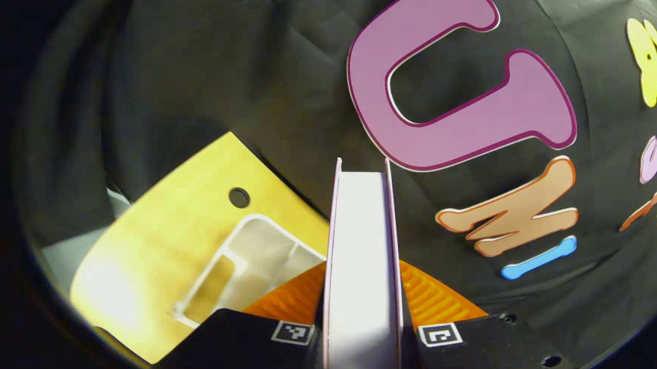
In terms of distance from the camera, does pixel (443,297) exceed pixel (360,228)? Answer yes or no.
No.
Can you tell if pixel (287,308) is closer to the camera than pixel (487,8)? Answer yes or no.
Yes.
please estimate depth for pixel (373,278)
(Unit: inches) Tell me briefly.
Pixel (373,278) sits about 4.3 inches away.
